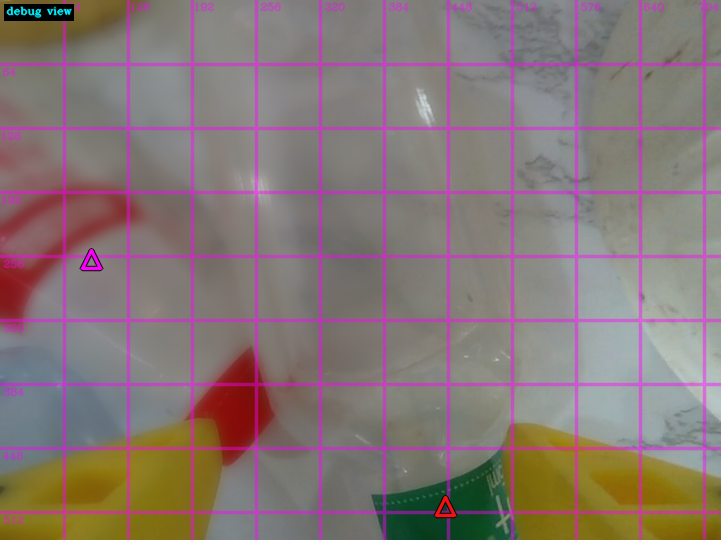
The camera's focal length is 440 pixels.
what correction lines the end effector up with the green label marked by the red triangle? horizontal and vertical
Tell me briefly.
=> Just 2.2 cm to the right and 3.2 cm down.
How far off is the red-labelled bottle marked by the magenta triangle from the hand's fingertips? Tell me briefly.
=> Something like 7.6 cm.
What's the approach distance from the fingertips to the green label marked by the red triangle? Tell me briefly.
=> Close to 1.0 cm.
